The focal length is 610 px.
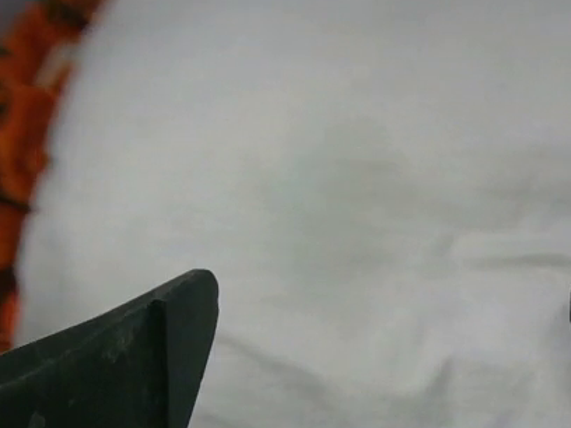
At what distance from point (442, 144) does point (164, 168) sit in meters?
0.149

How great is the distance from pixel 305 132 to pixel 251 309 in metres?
0.086

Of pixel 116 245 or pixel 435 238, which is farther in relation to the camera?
pixel 116 245

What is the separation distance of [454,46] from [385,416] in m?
0.164

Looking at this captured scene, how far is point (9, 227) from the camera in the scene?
1.999 feet

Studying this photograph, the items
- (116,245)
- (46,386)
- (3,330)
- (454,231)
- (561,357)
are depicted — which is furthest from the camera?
(3,330)

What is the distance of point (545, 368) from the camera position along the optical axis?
216 millimetres

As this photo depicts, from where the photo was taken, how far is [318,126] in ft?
0.940

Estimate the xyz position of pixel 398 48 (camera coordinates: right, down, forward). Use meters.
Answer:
(0.053, -0.078, 0.279)

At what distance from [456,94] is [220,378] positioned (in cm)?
17.5

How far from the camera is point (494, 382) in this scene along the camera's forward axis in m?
0.226

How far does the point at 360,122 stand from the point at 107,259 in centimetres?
15.8

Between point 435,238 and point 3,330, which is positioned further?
point 3,330

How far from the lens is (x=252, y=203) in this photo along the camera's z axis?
0.972 ft

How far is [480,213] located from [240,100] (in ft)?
0.456

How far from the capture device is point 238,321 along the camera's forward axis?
29.1 centimetres

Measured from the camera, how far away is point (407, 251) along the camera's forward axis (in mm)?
257

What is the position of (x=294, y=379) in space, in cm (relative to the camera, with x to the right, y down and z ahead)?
(0.5, 7.4, 27.6)

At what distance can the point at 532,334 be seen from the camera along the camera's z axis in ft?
0.726

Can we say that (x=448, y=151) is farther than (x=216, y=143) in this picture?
No

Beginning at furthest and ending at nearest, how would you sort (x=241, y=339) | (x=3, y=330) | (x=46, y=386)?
(x=3, y=330) → (x=241, y=339) → (x=46, y=386)

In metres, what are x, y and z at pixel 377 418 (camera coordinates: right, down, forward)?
(0.039, 0.086, 0.253)

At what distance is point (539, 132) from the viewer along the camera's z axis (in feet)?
0.767
